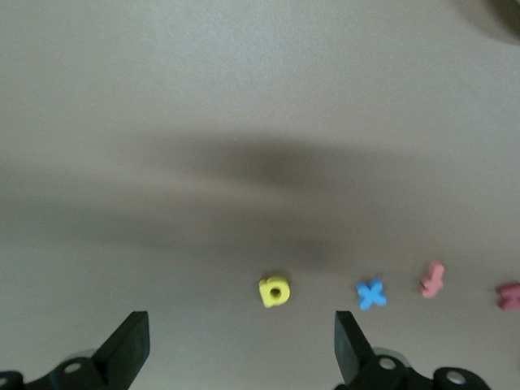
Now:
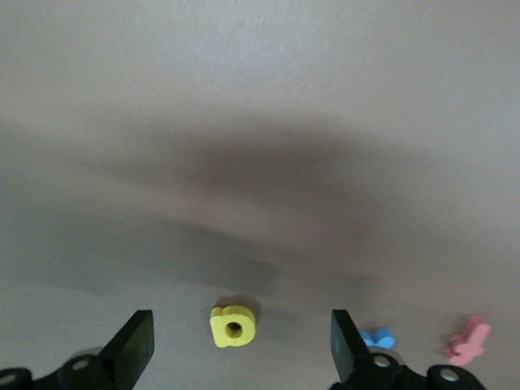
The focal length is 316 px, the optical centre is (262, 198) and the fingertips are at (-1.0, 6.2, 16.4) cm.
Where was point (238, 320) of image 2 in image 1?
[277, 286]
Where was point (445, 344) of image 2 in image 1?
[418, 284]
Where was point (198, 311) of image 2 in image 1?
[250, 283]
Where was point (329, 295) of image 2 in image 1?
[336, 260]
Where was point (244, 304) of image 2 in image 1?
[280, 275]
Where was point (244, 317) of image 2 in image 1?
[281, 283]
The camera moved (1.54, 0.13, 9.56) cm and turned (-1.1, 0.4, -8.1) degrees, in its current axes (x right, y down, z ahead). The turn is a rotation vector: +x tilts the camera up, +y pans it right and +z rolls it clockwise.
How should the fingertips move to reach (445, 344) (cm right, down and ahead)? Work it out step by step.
Same point in image 1: (418, 284)
Lens distortion: small
With the camera's turn undone = (418, 284) rotated by (1.1, -0.4, 8.1) degrees = (401, 298)
Disparity in y = 298 - 344 = -46 px
Pixels from centre = 298 - 198 = 100 px
Depth = (focal length * move down - pixels from centre * move ahead) / disparity = (316 * 0.13 - 100 * 9.56) / (-46) = (41.08 - 956) / (-46) = -914.92 / (-46) = 19.9 cm
Right of the camera ~ 11.7 cm
Down from the camera ~ 9.3 cm
Offset = (right, down, depth) - fingertips = (11.7, 9.3, 19.9) - (-1.0, 6.2, 16.4) = (12.7, 3.1, 3.5) cm
If I closed now, would that point be between the fingertips? no
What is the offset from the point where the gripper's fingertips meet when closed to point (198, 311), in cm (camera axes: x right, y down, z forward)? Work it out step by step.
Same point in image 1: (250, 283)
Lens distortion: small
With the camera's turn undone = (250, 283) rotated by (1.1, -0.4, 8.1) degrees = (236, 274)
Disparity in x = 236 - 198 = 38 px
Pixels from centre = 236 - 262 = -26 px
Depth = (focal length * move right - pixels from centre * move ahead) / disparity = (316 * 1.54 - (-26) * 9.56) / 38 = (486.64 - (-248.56)) / 38 = 735.2 / 38 = 19.3 cm
Right of the camera = (x - centre x) * depth / focal length = (198 - 262) * 19.3 / 316 = -3.9 cm
Down from the camera = (y - centre y) * depth / focal length = (311 - 198) * 19.3 / 316 = 6.9 cm
Offset = (right, down, depth) - fingertips = (-3.9, 6.9, 19.3) - (-1.0, 6.2, 16.4) = (-2.9, 0.7, 2.9) cm
If I closed now, would that point be between the fingertips? no
